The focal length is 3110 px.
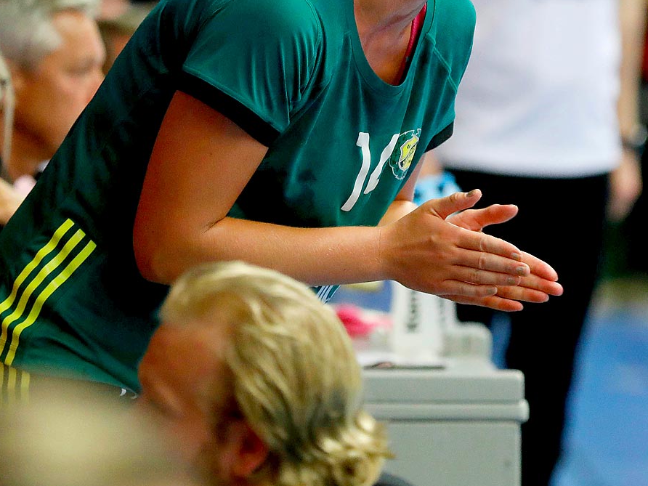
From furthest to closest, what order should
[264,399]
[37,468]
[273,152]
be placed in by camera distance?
[273,152] > [264,399] > [37,468]

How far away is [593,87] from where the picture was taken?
25.6ft

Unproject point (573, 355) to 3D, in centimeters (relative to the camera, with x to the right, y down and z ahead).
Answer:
(60, 27, 748)

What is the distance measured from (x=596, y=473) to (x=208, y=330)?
699 centimetres

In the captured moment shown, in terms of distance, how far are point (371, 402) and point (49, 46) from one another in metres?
1.63

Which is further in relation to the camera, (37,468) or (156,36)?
(156,36)

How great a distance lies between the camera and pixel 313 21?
13.8 ft

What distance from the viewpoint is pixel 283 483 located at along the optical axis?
377 cm

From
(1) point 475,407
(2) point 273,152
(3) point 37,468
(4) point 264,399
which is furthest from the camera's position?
(1) point 475,407

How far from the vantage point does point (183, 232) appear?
418 cm

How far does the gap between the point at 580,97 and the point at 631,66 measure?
3.75 ft

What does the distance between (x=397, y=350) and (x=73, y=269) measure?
1482 millimetres

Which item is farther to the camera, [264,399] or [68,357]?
[68,357]

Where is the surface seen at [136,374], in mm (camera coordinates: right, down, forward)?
(-269, 189, 4495)

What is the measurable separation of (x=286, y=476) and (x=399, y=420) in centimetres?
161

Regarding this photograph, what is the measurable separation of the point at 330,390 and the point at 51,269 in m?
0.75

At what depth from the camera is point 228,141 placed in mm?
4135

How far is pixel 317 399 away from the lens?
3799 millimetres

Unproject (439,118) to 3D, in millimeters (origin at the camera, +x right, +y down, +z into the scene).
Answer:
(183, -198, 4923)

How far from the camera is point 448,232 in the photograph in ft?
13.5

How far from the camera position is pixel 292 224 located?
4554 millimetres

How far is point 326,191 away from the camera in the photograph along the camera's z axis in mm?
4513
